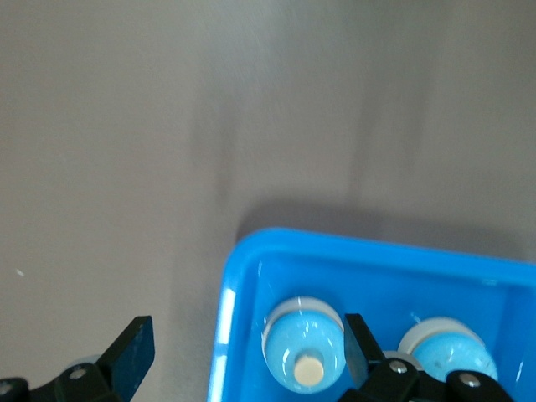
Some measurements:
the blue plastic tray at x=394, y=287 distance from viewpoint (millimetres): 246
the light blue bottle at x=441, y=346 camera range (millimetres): 215
